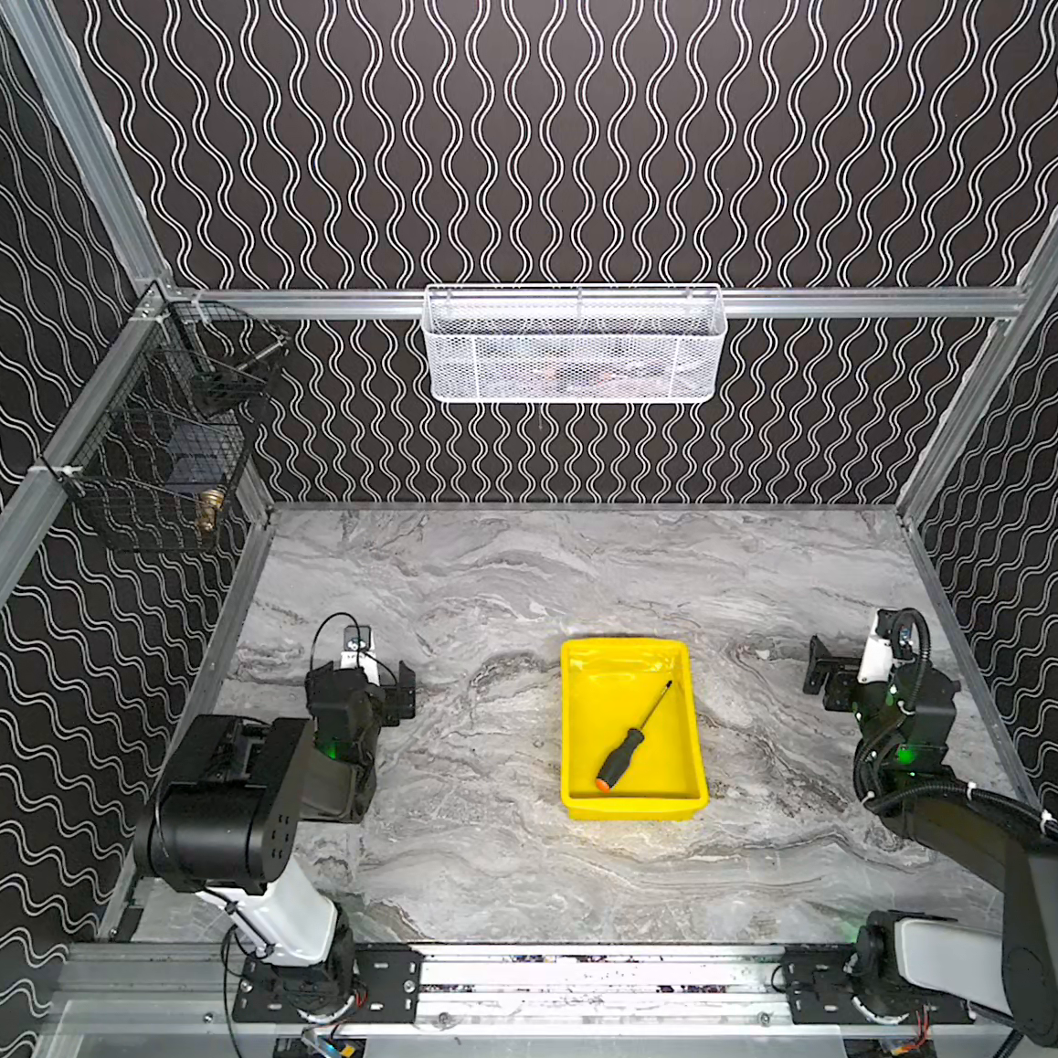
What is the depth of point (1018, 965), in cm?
46.5
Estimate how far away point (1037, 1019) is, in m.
0.44
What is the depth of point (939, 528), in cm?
119.0
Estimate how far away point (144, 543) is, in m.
0.92
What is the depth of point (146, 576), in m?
0.92
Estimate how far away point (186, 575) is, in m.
1.03
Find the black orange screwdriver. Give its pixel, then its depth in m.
(615, 766), 0.901 m
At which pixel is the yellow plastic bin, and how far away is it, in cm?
(630, 741), 93.3 cm
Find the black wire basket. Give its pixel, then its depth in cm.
(161, 464), 95.3 cm
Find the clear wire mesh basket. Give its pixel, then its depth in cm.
(528, 334), 60.8 cm
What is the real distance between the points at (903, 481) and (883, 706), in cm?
65.6
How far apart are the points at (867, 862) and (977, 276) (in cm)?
79.7
